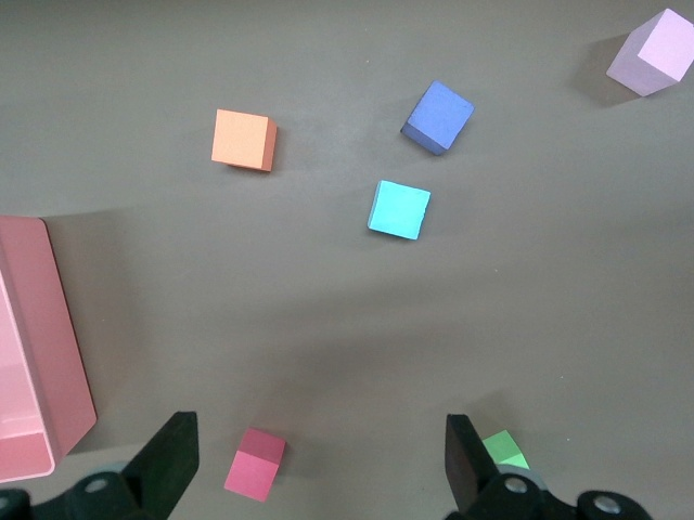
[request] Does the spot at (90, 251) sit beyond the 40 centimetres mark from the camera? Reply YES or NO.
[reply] YES
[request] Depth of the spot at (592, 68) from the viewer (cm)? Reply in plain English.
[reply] From the look of it, the spot at (592, 68) is 54 centimetres from the camera.
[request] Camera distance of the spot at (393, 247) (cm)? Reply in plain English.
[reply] The estimated depth of the spot at (393, 247) from the camera is 57 centimetres.
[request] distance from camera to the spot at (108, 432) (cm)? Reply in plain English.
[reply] The depth of the spot at (108, 432) is 60 centimetres.
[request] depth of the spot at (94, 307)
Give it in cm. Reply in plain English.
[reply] The range from the camera to the spot at (94, 307) is 57 centimetres.
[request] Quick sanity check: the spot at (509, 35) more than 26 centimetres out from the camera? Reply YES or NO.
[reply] YES
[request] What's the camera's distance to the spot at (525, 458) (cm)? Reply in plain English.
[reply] In camera coordinates, the spot at (525, 458) has a depth of 61 centimetres.
